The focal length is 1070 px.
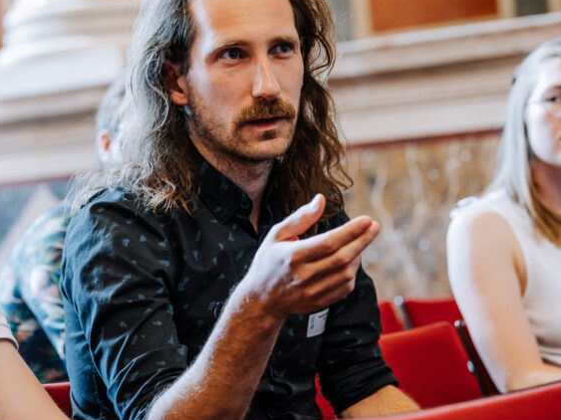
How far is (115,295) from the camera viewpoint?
160cm

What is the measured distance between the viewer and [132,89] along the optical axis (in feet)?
6.38

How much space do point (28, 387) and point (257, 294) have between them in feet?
1.75

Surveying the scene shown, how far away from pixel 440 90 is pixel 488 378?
1.80 m

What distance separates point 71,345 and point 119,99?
0.95m

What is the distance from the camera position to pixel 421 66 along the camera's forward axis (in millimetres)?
4105

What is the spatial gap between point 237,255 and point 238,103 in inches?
9.9

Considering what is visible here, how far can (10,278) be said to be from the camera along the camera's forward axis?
2.44 meters

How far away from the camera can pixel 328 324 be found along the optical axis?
1923 millimetres

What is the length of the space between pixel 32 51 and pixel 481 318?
112 inches

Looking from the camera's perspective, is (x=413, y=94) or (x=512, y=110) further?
(x=413, y=94)

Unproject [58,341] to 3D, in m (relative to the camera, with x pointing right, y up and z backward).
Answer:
(-0.47, -0.28, -2.23)

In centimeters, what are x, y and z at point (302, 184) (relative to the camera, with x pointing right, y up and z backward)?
(4, 5, -197)

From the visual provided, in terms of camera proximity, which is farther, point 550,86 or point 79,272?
point 550,86

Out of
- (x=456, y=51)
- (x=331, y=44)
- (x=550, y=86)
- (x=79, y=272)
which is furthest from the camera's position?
(x=456, y=51)

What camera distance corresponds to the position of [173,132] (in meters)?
1.87

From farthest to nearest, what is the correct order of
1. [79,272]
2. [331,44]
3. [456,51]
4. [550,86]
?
[456,51] > [550,86] > [331,44] > [79,272]

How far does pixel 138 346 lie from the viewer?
5.19 ft

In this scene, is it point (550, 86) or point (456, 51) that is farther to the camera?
point (456, 51)

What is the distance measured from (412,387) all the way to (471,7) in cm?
374

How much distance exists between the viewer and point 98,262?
1651mm

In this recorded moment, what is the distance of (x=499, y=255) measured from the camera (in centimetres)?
242

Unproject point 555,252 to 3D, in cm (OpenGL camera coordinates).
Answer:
(63, -10, -250)
